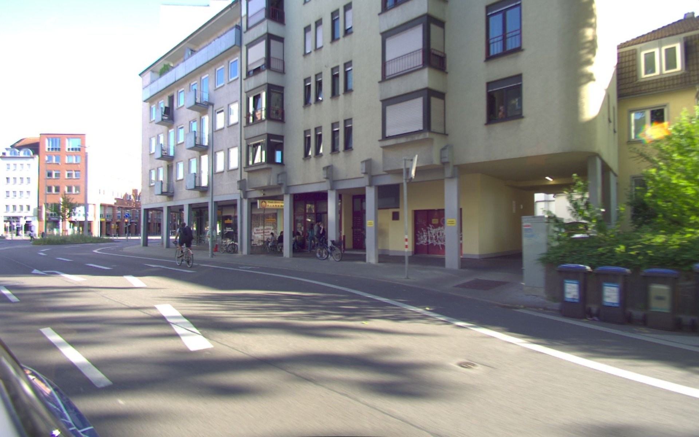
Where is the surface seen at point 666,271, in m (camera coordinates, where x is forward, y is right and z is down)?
(5.77, 5.12, 0.83)

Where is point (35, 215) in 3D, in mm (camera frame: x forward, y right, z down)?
(79226, -67261, -364)

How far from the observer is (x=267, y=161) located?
1922 cm

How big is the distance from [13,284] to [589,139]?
17.0 metres

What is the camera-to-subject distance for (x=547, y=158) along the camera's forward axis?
11806 millimetres

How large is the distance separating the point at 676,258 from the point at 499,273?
5.97 m

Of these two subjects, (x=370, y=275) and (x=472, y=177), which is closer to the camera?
(x=370, y=275)

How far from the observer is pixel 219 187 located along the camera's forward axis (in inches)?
954

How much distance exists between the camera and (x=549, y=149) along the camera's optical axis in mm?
11161

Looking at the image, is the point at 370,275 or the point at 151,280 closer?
the point at 151,280

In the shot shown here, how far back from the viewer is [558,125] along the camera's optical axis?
36.2ft

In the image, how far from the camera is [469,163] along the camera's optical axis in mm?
12844

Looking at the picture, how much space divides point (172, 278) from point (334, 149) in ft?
30.2

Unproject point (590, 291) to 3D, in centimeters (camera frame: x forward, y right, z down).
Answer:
(650, 441, 129)

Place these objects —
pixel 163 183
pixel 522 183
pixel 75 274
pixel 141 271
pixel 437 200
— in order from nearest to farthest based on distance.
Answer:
1. pixel 75 274
2. pixel 141 271
3. pixel 437 200
4. pixel 522 183
5. pixel 163 183

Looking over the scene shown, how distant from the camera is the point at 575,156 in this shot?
1144 centimetres

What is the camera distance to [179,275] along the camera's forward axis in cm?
1254

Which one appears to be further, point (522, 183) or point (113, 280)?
point (522, 183)

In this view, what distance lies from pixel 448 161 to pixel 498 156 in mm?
1638

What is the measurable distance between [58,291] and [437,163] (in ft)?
38.2

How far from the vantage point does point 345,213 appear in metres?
20.8

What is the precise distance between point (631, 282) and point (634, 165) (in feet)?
51.8

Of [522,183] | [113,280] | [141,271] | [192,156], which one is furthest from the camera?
[192,156]
